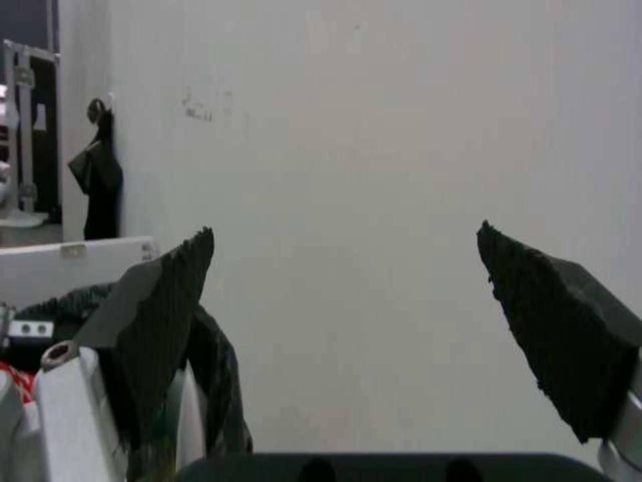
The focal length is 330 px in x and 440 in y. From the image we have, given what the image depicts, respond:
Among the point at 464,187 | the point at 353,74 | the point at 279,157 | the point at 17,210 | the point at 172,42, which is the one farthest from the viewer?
the point at 17,210

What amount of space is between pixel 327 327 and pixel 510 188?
27.0 centimetres

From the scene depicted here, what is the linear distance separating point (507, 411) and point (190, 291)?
0.329 meters

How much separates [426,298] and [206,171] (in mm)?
491

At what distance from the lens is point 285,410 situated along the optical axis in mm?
546

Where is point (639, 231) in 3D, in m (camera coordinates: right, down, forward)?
(0.241, -0.006, 0.245)

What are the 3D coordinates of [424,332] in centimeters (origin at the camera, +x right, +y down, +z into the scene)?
(11.8, 7.7, 37.0)

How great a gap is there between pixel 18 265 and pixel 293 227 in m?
0.574

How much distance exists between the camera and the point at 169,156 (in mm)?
782

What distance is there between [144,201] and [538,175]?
3.006 ft

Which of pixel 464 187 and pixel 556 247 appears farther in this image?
pixel 464 187

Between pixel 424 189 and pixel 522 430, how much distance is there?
0.202 m

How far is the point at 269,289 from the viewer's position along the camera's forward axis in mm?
552

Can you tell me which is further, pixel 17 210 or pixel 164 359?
pixel 17 210

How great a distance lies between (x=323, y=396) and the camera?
485 mm

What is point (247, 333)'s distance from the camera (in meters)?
0.606

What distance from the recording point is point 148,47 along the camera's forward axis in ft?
2.740

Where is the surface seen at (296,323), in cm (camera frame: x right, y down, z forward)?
(-3.7, 9.5, 51.3)

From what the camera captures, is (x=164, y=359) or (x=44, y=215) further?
(x=44, y=215)

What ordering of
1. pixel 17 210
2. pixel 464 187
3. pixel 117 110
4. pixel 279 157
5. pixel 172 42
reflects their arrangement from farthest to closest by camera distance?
pixel 17 210 > pixel 117 110 > pixel 172 42 > pixel 279 157 > pixel 464 187

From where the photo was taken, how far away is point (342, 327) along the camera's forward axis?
451 millimetres

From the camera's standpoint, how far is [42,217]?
188.4 cm

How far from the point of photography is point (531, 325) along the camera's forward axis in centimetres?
9.8
